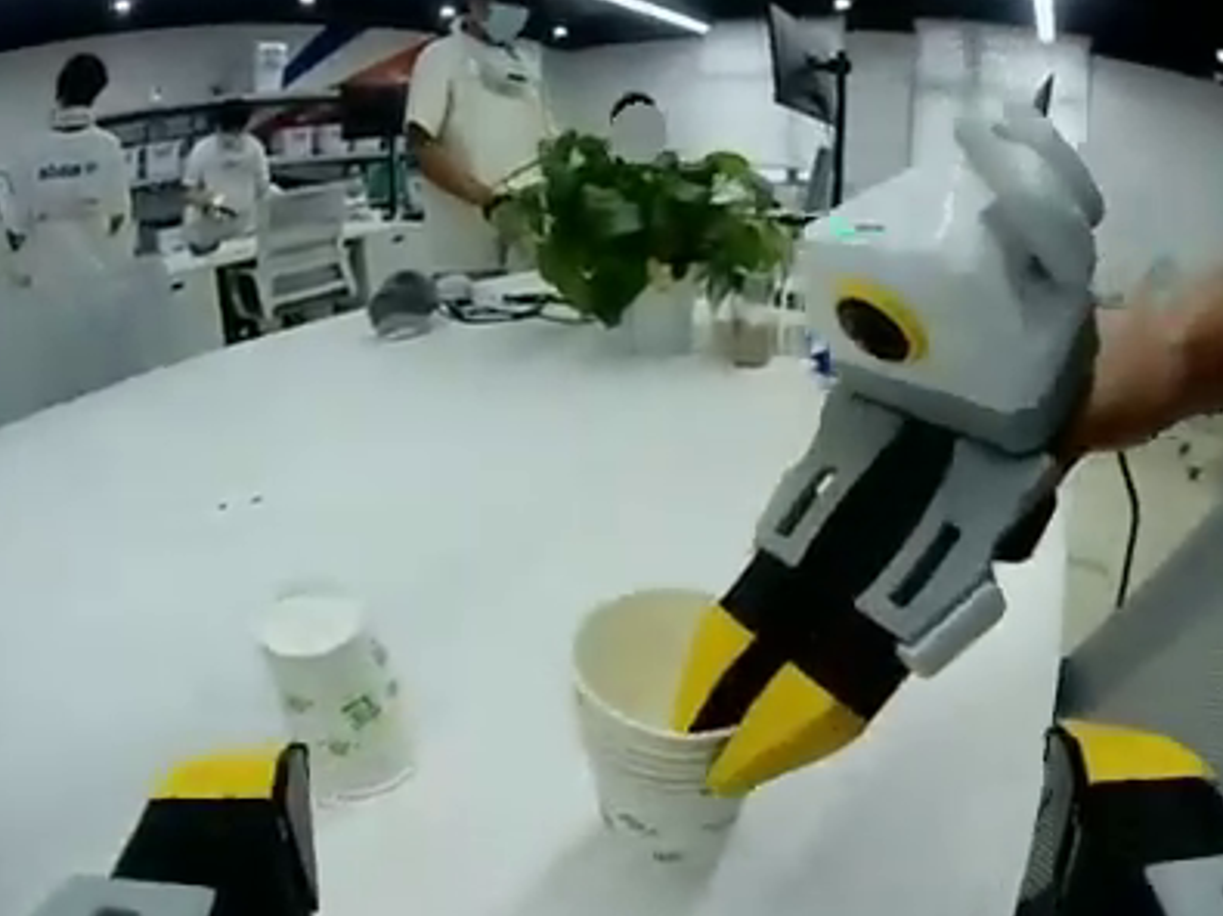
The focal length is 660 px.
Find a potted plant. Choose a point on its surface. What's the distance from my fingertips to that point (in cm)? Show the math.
Where the fingertips would meet: pixel (659, 690), depth ~ 12.4 cm
Potted plant: pixel (626, 236), depth ~ 77.4 cm
Ahead = object depth - fingertip depth = 77.4 - 12.4 = 65.0 cm
Right of the fingertips ~ -5.3 cm
Down from the fingertips ~ -29.6 cm
Total distance = sqrt(ahead**2 + right**2 + down**2) = sqrt(65.0**2 + (-5.3)**2 + (-29.6)**2) = 71.6 cm
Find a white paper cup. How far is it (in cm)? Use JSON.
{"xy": [633, 642], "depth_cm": 23.1}
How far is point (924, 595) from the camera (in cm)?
16.1
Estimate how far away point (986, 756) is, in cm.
28.3
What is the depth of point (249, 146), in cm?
296.3
